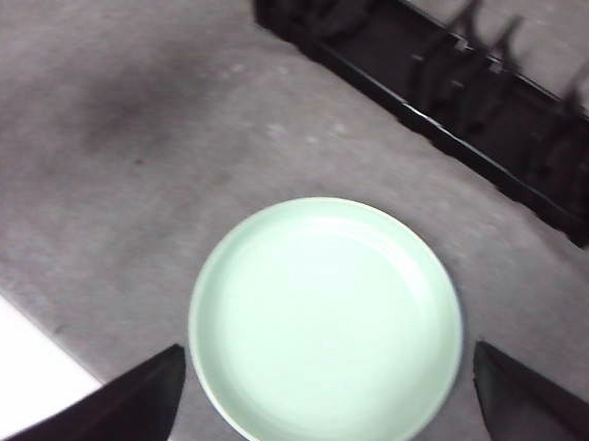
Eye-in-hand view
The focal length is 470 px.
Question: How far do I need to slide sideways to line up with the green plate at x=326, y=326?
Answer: left: 0.3 cm

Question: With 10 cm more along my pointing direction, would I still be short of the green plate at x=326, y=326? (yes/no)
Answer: yes

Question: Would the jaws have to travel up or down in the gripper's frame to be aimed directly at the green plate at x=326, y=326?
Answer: down

